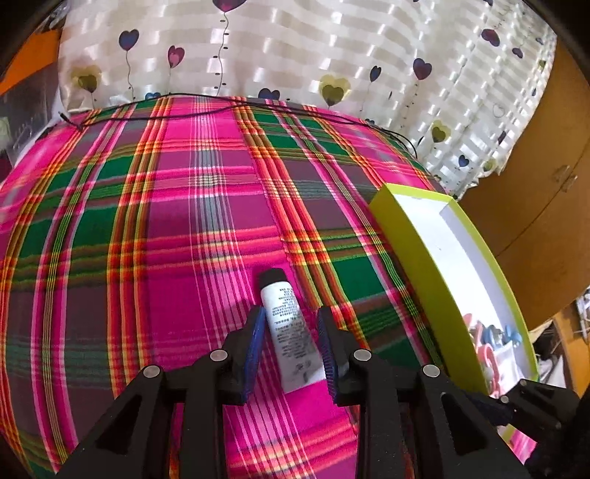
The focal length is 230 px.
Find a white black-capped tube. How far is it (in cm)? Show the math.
Pixel: (286, 328)
Opposite edges: (270, 333), (306, 324)
Size in the image = sqrt((306 - 270)**2 + (333 - 324)**2) = 37 px
True size ~ 2.1 cm
Distance from the camera = focal length * true size / size in the image = 230 * 2.1 / 37 = 13.1 cm
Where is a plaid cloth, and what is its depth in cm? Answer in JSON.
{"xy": [148, 221], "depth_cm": 14.3}
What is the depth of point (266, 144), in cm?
25.0
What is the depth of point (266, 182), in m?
0.203
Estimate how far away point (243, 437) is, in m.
0.086
